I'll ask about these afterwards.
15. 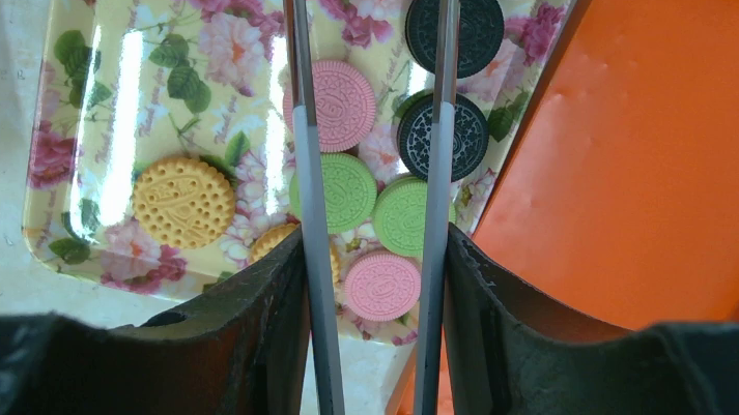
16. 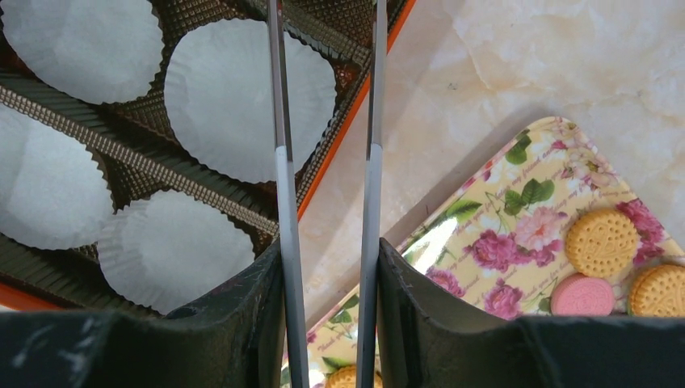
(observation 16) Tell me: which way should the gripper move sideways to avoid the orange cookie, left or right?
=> Left.
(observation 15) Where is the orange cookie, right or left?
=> Left.
